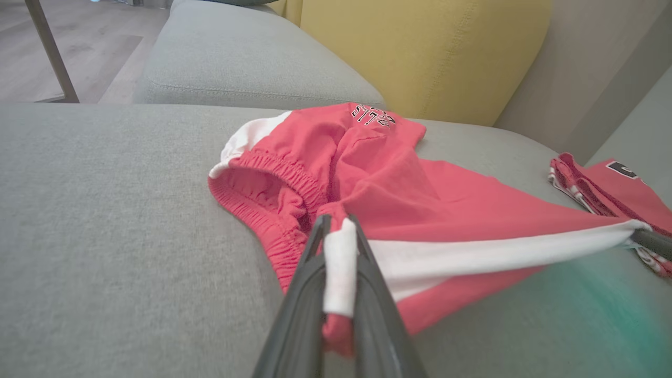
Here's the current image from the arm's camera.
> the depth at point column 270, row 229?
16.4 centimetres
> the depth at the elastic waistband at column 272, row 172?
16.8 centimetres
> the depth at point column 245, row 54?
57.0 centimetres
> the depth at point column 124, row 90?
107.8 centimetres
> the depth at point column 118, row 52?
140.0 centimetres
